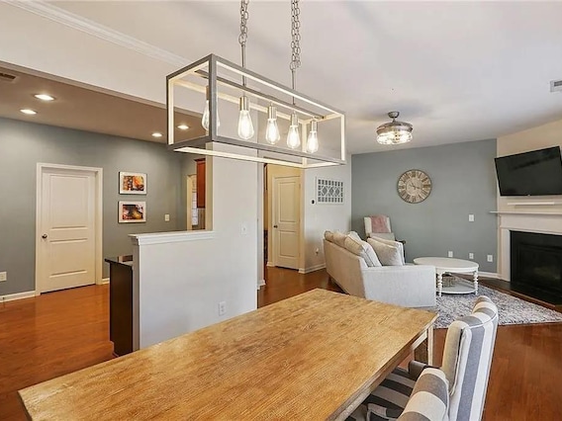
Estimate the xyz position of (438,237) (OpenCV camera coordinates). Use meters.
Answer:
(3.17, 0.55, 6.30)

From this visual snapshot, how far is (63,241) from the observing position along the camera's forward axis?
17.0ft

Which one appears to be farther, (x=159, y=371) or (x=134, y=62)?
(x=134, y=62)

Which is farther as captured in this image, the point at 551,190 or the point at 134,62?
the point at 551,190

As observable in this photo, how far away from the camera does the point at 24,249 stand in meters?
4.74

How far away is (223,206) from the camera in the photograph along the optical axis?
3.07 metres

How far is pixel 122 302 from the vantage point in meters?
2.78

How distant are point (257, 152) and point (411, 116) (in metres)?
2.41

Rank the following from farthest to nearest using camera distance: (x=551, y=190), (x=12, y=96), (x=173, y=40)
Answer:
1. (x=551, y=190)
2. (x=12, y=96)
3. (x=173, y=40)

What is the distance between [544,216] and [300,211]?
3.93 meters

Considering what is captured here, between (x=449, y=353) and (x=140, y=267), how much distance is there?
218 cm

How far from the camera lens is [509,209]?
5.33m

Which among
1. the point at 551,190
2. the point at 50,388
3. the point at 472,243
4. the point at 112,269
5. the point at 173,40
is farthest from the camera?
the point at 472,243

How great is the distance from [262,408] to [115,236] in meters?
5.54

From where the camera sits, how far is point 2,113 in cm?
431

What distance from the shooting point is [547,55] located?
250 centimetres

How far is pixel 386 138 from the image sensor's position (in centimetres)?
390

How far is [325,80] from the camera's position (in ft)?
9.95

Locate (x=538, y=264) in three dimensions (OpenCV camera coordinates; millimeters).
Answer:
(3977, 832, 4781)

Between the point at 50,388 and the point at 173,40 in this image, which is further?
the point at 173,40

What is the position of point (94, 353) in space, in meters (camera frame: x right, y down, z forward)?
(-1.67, 1.29, 2.95)

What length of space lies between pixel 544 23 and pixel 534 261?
410 cm

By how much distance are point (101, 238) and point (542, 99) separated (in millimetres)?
6553
